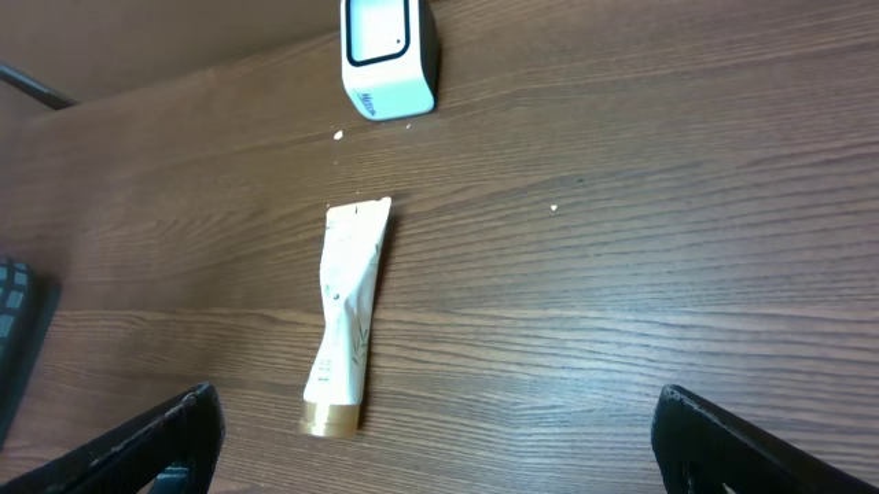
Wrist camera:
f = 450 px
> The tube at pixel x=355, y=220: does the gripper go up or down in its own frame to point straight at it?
You'd move down.
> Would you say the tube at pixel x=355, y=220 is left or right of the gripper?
Left, judging by the image.
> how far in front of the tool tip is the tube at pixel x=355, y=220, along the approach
Approximately 13.6 inches.
